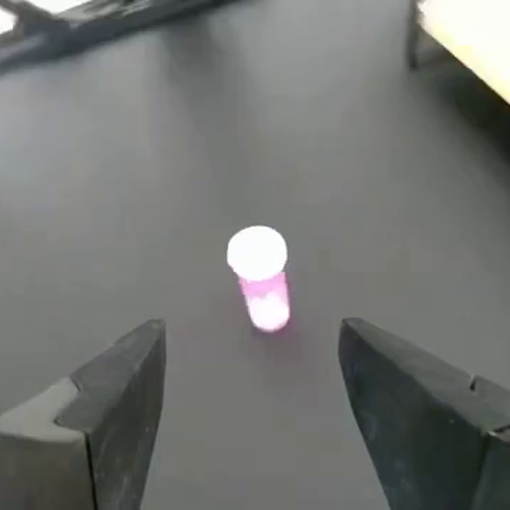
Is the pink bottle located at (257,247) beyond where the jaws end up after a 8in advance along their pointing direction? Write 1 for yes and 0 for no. 0
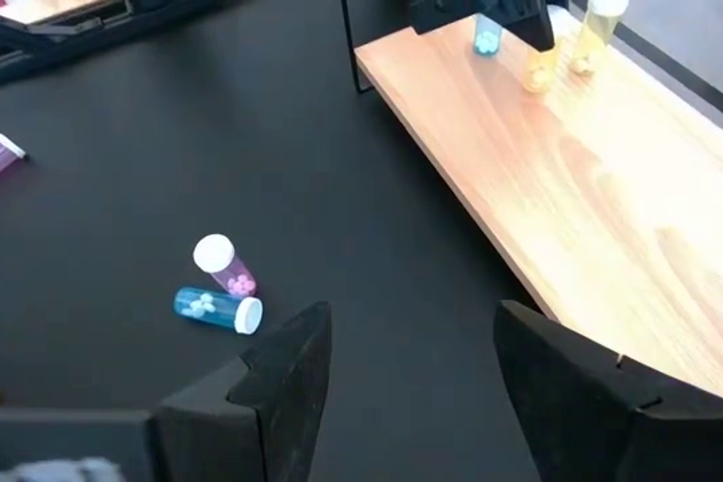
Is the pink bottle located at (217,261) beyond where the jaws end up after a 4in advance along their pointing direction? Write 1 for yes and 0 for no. 1
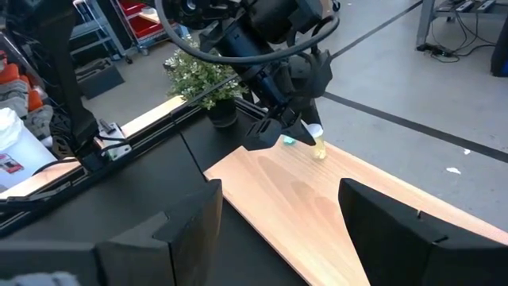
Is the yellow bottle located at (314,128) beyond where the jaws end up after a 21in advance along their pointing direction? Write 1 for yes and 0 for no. 0
